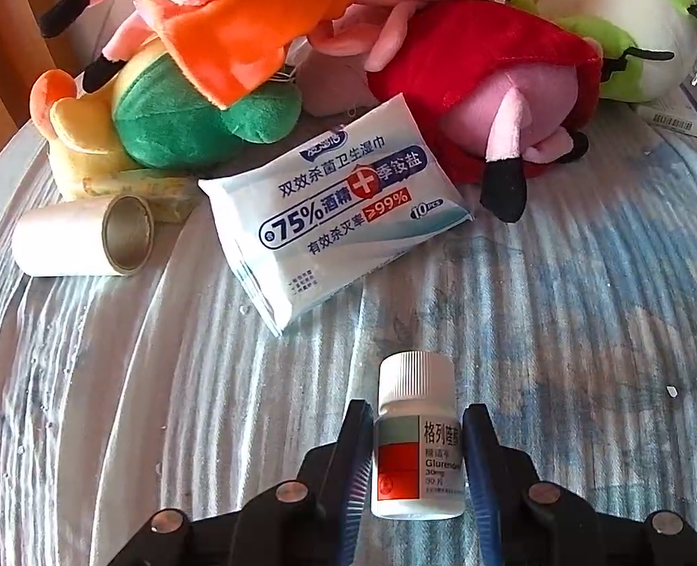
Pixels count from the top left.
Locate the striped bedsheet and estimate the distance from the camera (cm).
(617, 359), 13.7 cm
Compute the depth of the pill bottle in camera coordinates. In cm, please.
Approx. 10.4 cm
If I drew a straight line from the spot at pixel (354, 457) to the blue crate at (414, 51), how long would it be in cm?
Not in this picture
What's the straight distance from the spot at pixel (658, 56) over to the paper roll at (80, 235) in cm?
Approx. 31.1 cm
